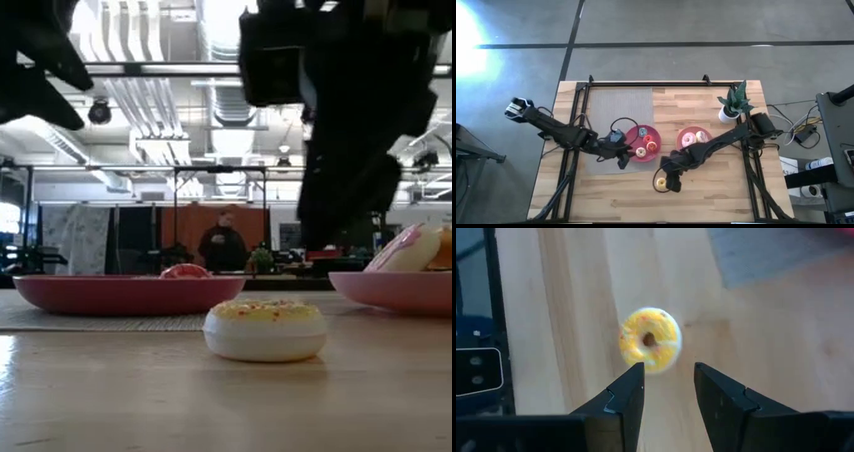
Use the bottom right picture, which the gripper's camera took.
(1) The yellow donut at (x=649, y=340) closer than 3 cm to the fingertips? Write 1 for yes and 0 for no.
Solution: 0
